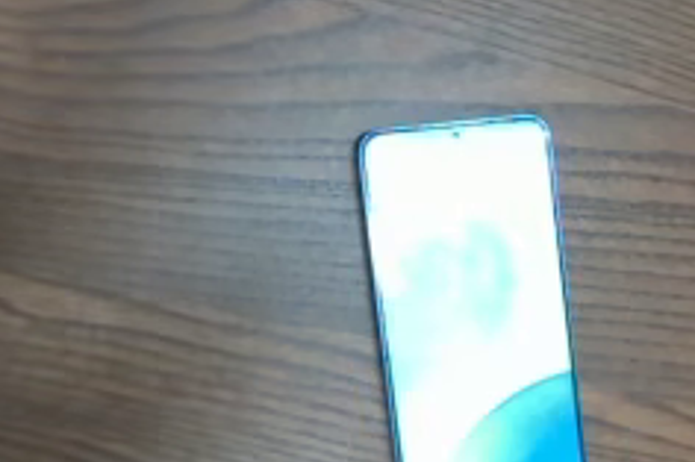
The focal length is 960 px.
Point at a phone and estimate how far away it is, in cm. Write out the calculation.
Pixel: (457, 175)
Opposite edges: (382, 338), (570, 318)
Span in pixels = sqrt((570 - 382)**2 + (338 - 318)**2) = 189 px
Physical span ~ 7.4 cm
Depth = focal length * physical span / span in pixels = 960 * 7.4 / 189 = 37.6 cm
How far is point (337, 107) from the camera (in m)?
0.357
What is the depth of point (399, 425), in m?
0.359
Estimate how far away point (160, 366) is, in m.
0.342
